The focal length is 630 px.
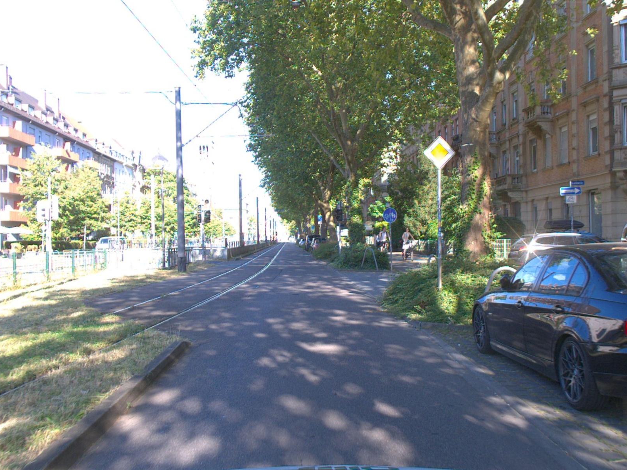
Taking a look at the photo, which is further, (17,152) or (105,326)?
(17,152)

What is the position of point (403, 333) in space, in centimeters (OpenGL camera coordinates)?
(149, -155, -1049)

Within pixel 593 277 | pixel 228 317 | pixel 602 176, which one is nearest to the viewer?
pixel 593 277

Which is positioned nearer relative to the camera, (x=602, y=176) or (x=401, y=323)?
(x=401, y=323)

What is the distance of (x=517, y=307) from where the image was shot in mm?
6977

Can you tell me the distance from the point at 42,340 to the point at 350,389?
5.41 m

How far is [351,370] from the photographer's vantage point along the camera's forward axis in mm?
7611

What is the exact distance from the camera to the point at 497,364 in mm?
7807

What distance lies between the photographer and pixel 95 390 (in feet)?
20.5

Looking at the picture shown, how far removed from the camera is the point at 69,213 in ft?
191

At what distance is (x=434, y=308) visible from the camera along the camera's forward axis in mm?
11084

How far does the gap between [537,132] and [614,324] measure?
1418 inches

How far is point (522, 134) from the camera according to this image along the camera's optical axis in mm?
41489

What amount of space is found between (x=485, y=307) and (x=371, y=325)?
3.43 m

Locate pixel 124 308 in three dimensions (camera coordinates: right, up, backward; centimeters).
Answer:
(-434, -162, -1457)

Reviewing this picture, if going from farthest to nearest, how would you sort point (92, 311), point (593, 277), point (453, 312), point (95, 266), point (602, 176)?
point (602, 176) > point (95, 266) > point (92, 311) > point (453, 312) > point (593, 277)

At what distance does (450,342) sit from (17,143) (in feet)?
233

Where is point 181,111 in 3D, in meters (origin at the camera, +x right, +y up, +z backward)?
(-5.74, 5.12, -27.44)

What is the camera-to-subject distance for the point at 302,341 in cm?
973

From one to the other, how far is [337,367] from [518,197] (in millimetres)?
36515

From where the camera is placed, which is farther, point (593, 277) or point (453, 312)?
point (453, 312)

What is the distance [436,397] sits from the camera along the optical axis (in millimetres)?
6249

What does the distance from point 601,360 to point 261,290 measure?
1473 centimetres
